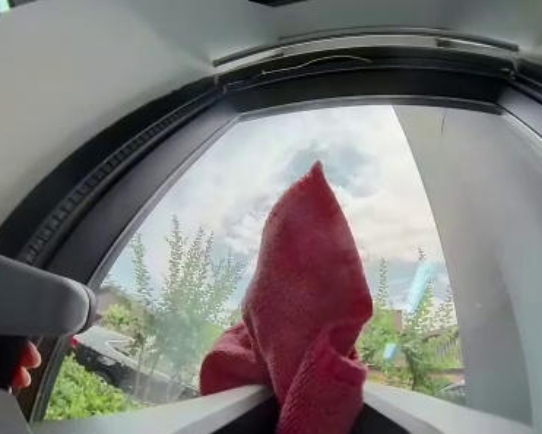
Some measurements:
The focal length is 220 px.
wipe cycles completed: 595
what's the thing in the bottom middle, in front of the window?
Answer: a red cloth
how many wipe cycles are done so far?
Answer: 595 wipe cycles are done.
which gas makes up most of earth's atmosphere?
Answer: nitrogen
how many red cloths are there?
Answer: just one
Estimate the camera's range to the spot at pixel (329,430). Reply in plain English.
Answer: Somewhere near 0.05 m.
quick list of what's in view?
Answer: A red cloth, a window, some leafy plants, a parked car, a cloudy sky and part of a hand.
